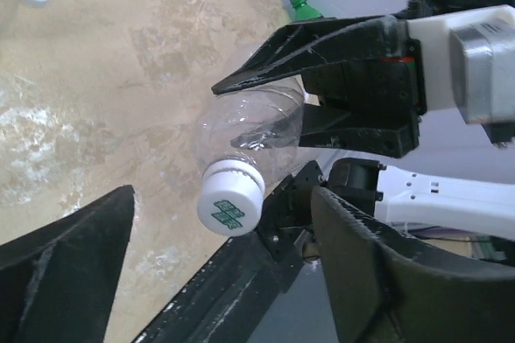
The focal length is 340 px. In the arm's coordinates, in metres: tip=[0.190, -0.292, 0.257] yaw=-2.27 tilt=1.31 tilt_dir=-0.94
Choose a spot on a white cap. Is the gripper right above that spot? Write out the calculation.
White cap: pixel (233, 186)
Where the gripper would land: (217, 193)
Offset right in the image ~ 0.005 m
Offset up in the image ~ 0.003 m
Image right, in the arm's axes = (cos(yaw), sin(yaw)) = (cos(-2.27), sin(-2.27)) = (-0.644, -0.765)
Image up, in the arm's axes = (-sin(yaw), cos(yaw)) = (0.765, -0.644)
Move = offset right * image right + offset up * image up = 0.005 * (-0.644, -0.765) + 0.003 * (0.765, -0.644) = (-0.001, -0.006) m
Goal = tip + move = (0.190, -0.292) + (-0.001, -0.006) = (0.189, -0.298) m
Length of the move = sqrt((-0.001)**2 + (-0.006)**2) = 0.006 m
Lined up (within 0.02 m)? 0.006 < 0.02, so yes
